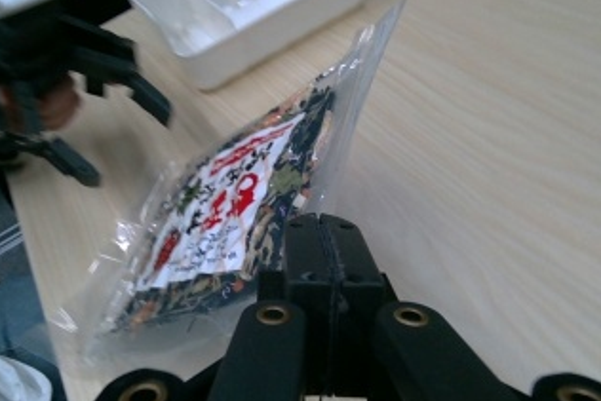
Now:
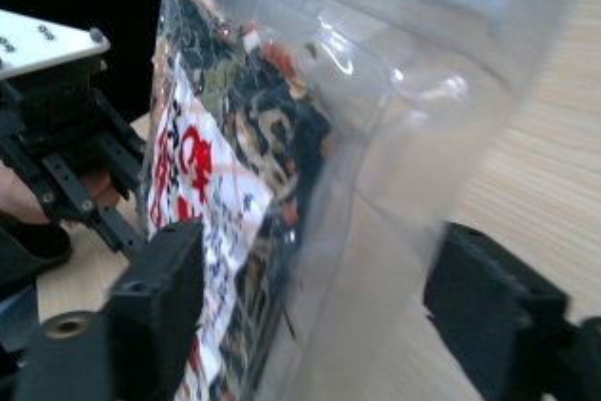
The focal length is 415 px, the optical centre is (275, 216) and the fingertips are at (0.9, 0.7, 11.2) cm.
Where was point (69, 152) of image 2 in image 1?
[39, 80]
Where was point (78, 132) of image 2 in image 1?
[49, 59]
